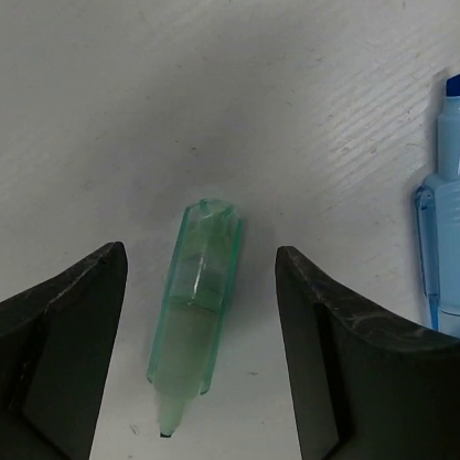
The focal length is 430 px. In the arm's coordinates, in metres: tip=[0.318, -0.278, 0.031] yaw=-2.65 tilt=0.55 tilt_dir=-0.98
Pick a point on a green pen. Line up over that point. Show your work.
Green pen: at (204, 261)
Going straight down, the gripper lands at: (200, 249)
Offset right in the image: about 0.001 m
Offset up in the image: about -0.004 m
Image right, in the arm's axes = (cos(yaw), sin(yaw)) = (cos(-2.65), sin(-2.65)) = (-0.882, -0.472)
Image up, in the arm's axes = (-sin(yaw), cos(yaw)) = (0.472, -0.882)
Move = offset right * image right + offset up * image up = 0.001 * (-0.882, -0.472) + (-0.004) * (0.472, -0.882) = (-0.003, 0.003) m
New position = tip + move = (0.318, -0.278) + (-0.003, 0.003) = (0.315, -0.275) m
Distance to move = sqrt((-0.003)^2 + 0.003^2) = 0.004 m
Lined up already (within 0.02 m)? 0.004 < 0.02, so yes
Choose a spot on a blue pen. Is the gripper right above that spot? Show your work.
Blue pen: at (459, 201)
Going straight down, the gripper lands at: (200, 249)
Offset right in the image: about 0.083 m
Offset up in the image: about 0.021 m
Image right, in the arm's axes = (cos(yaw), sin(yaw)) = (cos(-2.65), sin(-2.65)) = (-0.882, -0.472)
Image up, in the arm's axes = (-sin(yaw), cos(yaw)) = (0.472, -0.882)
Move = offset right * image right + offset up * image up = 0.083 * (-0.882, -0.472) + 0.021 * (0.472, -0.882) = (-0.063, -0.058) m
New position = tip + move = (0.318, -0.278) + (-0.063, -0.058) = (0.255, -0.336) m
Distance to move = sqrt((-0.063)^2 + (-0.058)^2) = 0.086 m
Lined up (within 0.02 m)? 0.086 >= 0.02, so no
